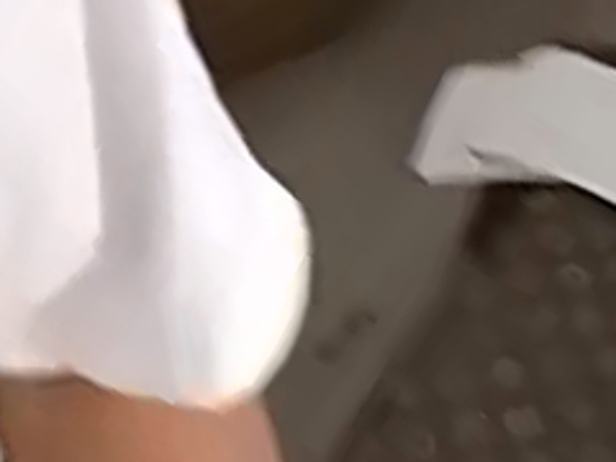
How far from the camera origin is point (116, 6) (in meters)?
0.339

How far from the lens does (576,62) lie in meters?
1.041

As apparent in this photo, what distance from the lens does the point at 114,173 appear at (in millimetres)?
363

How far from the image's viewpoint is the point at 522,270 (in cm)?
93.5

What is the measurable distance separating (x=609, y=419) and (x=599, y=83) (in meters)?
0.279

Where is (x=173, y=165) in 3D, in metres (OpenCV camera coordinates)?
(-0.031, -0.015, 0.358)

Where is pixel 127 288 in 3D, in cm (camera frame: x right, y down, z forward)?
(-4.5, 1.4, 38.5)

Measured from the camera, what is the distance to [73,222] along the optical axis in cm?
36.8

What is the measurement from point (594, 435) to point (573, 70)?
0.991 ft

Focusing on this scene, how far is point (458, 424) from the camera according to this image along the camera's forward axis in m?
0.843

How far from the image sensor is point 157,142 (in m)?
0.354

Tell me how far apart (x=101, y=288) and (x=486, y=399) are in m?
0.494

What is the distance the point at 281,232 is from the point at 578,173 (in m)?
0.604

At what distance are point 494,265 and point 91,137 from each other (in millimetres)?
610

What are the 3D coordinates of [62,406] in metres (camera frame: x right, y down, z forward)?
(-0.071, 0.051, 0.449)

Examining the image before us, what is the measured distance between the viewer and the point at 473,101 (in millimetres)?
1020

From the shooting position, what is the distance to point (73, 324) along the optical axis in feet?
1.329
